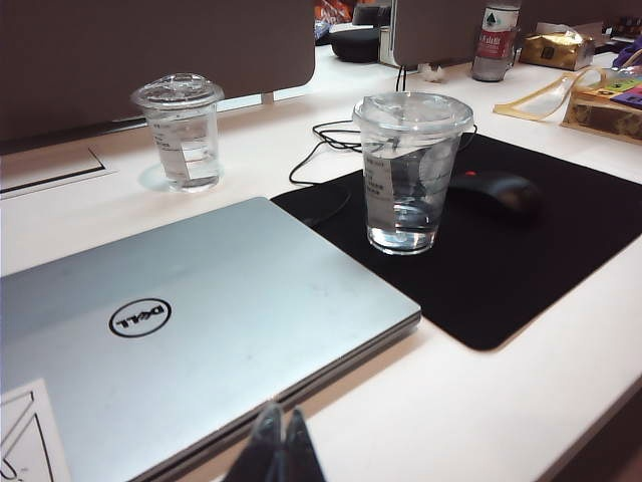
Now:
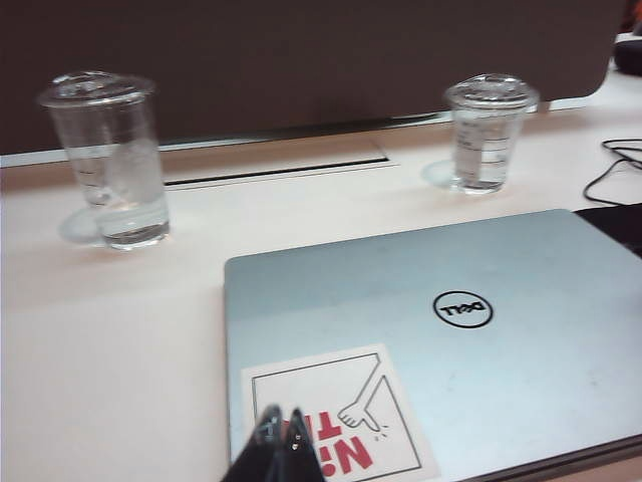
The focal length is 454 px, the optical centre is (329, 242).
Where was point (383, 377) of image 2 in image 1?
[35, 415]
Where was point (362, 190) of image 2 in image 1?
[68, 206]
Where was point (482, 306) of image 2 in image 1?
[161, 310]
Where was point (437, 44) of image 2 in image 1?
[140, 43]
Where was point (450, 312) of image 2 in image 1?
[127, 324]
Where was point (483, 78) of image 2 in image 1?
[172, 78]
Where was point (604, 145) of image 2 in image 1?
[314, 129]
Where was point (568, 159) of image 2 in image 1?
[282, 146]
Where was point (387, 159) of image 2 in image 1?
[103, 167]
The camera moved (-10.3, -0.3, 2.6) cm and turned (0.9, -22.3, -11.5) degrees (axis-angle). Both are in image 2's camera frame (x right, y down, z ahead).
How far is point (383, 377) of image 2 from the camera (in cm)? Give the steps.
In image 1: (35, 415)
Lens distortion: small
With the camera's turn undone = (35, 415) rotated by (-0.9, 22.3, 11.5) degrees = (219, 359)
Parallax in x = 219 - 383 = -164 px
Pixels from centre = 219 - 329 = -110 px
Depth = (focal length * move right - pixels from centre * move ahead) / parallax = (454 * (-10.3) - (-110) * 2.6) / (-164) = (-4676.2 - (-286)) / (-164) = -4390.2 / (-164) = 26.8 cm
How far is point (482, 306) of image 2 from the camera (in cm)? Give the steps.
In image 1: (161, 310)
Lens distortion: small
With the camera's turn undone = (161, 310) rotated by (-0.9, 22.3, 11.5) degrees = (334, 297)
Parallax in x = 334 - 482 = -148 px
Pixels from centre = 334 - 329 = 5 px
Depth = (focal length * move right - pixels from centre * move ahead) / parallax = (454 * (-10.3) - 5 * 2.6) / (-148) = (-4676.2 - 13) / (-148) = -4689.2 / (-148) = 31.7 cm
